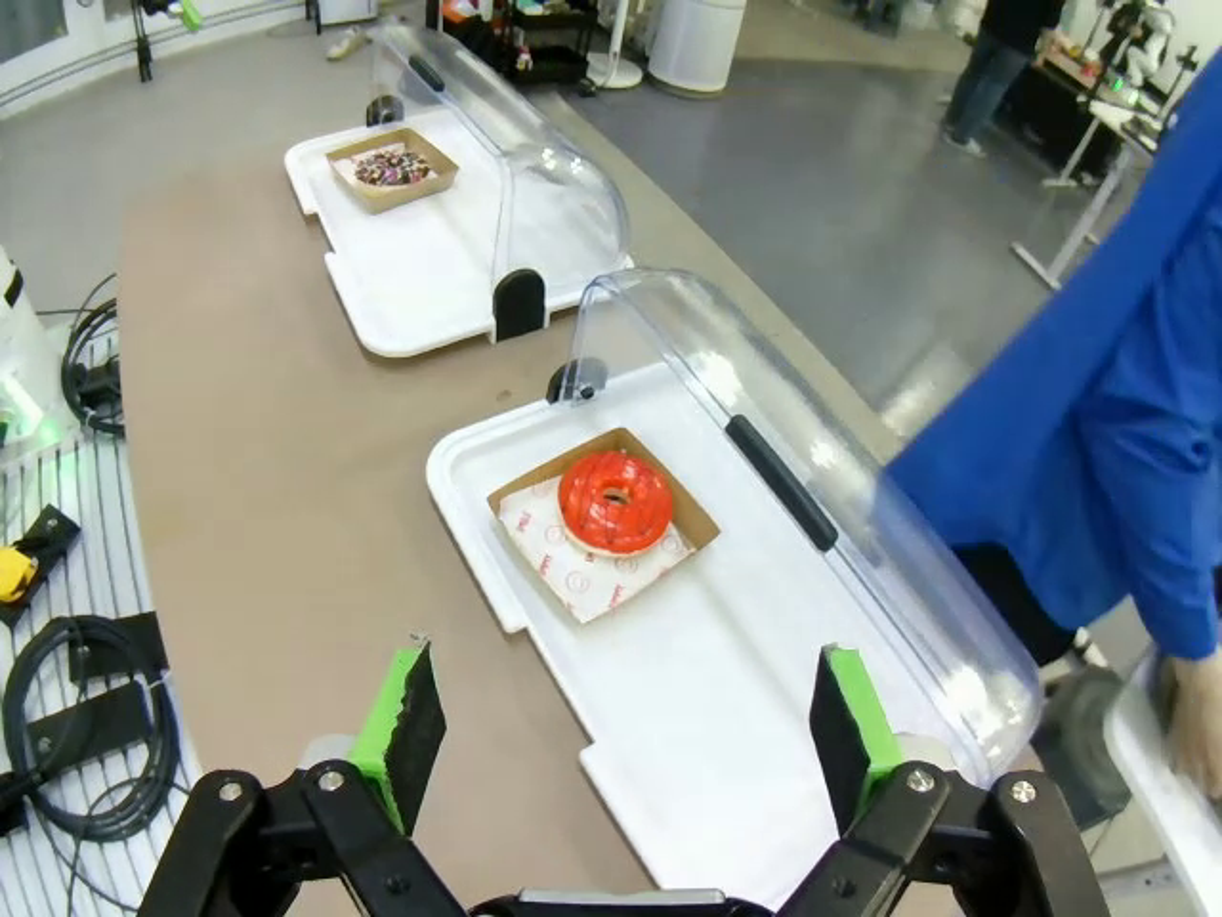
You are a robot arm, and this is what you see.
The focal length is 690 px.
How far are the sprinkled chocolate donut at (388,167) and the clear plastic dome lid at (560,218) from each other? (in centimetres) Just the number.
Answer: 29.3
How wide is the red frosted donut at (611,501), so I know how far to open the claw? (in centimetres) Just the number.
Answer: 8.8
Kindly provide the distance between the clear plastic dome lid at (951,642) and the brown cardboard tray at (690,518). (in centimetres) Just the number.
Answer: 25.0
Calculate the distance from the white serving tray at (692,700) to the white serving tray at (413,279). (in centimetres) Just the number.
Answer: 50.6
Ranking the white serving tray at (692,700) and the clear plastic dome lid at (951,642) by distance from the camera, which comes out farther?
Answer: white serving tray
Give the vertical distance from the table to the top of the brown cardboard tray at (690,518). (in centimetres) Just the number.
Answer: 2.9
